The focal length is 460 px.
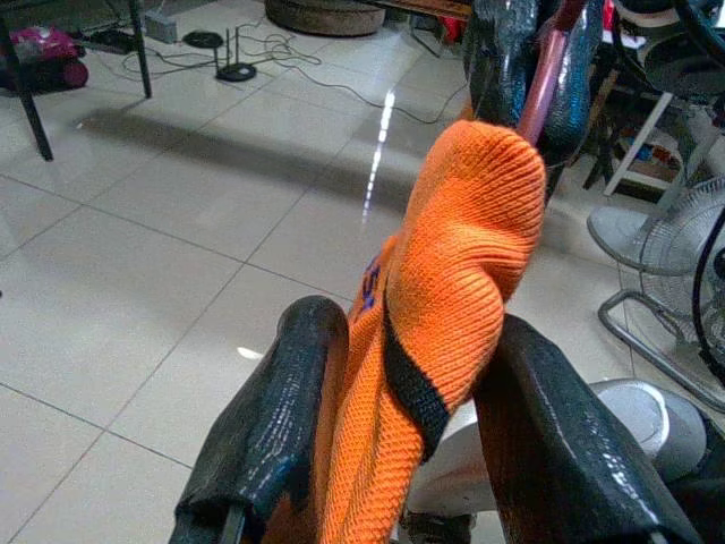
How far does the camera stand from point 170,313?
1.051 m

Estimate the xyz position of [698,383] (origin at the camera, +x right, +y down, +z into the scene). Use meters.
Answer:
(0.860, 0.283, 1.168)

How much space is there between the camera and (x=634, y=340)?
1.247 meters

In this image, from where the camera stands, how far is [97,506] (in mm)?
779

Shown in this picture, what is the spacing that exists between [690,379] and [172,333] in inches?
50.43

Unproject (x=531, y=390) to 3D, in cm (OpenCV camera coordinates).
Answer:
(2.5, 1.7, 6.7)

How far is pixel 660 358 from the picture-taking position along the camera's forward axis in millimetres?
1202

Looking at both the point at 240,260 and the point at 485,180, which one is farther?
the point at 240,260

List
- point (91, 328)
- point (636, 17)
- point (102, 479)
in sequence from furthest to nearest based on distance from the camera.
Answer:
point (91, 328) > point (102, 479) > point (636, 17)

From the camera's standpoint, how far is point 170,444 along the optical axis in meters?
0.863

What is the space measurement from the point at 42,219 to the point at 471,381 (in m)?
1.396

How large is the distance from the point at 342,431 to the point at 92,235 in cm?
129.9

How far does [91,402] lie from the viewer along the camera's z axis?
0.887 meters

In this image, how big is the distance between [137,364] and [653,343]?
1316 mm

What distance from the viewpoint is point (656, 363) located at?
1198 millimetres

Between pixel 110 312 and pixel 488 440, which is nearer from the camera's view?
pixel 488 440

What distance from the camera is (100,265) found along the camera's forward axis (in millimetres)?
1104

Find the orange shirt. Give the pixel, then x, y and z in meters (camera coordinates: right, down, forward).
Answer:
(459, 273), at (0.015, 0.000, 0.074)
